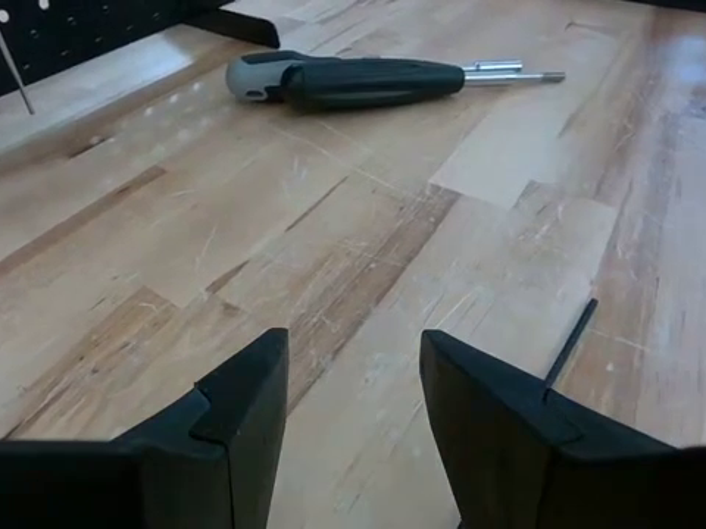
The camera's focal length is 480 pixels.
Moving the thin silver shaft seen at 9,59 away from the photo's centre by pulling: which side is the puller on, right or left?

left

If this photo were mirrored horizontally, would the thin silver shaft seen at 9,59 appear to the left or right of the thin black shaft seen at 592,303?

right

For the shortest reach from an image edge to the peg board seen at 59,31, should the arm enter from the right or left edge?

left

